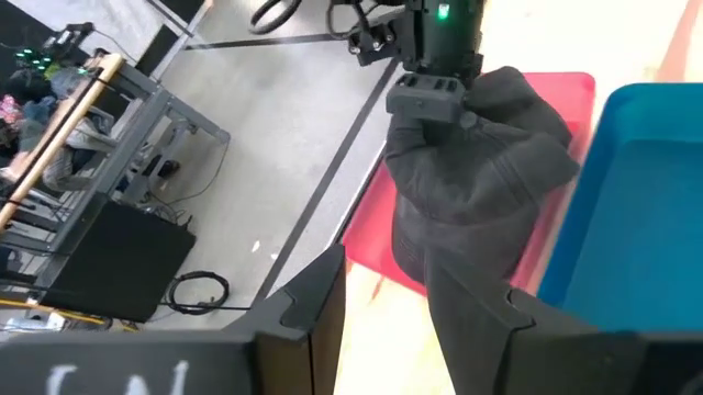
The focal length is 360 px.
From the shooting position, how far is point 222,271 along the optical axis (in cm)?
204.9

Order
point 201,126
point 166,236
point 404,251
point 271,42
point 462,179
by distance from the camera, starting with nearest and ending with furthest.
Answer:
point 462,179 < point 404,251 < point 166,236 < point 201,126 < point 271,42

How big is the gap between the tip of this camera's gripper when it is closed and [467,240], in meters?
0.213

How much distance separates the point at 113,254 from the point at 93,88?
969mm

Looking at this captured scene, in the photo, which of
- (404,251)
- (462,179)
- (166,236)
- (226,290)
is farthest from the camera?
(166,236)

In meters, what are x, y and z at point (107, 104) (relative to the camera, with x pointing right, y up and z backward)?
(-1.624, 0.634, -2.312)

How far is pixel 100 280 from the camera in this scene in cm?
191.3

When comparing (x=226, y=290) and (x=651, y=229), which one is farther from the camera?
(x=226, y=290)

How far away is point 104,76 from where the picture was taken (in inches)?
80.87

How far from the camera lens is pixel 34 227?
200.3cm

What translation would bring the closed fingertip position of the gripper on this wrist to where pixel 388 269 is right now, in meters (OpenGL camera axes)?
(0.028, -0.057, -0.288)

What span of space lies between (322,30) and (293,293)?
3.009 m

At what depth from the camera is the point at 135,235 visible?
80.94 inches

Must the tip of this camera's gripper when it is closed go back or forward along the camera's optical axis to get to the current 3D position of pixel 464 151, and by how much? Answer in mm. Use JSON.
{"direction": "forward", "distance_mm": 183}

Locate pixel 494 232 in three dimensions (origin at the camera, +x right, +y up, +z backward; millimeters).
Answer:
(116, -25, -292)

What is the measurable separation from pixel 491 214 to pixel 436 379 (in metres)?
0.180

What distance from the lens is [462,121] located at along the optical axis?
0.288m

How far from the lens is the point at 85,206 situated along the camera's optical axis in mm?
2037

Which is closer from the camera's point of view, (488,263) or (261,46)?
(488,263)

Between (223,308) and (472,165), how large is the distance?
188.5cm

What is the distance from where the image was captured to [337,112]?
2158mm

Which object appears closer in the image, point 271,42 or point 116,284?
point 116,284

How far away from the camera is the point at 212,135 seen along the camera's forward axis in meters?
2.766

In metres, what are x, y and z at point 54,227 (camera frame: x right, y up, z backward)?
(-1.750, -0.154, -2.051)

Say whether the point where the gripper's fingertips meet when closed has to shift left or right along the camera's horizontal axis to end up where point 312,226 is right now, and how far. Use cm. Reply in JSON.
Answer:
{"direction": "left", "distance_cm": 22.4}

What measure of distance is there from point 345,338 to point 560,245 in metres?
0.255

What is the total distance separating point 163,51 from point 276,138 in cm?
296.1
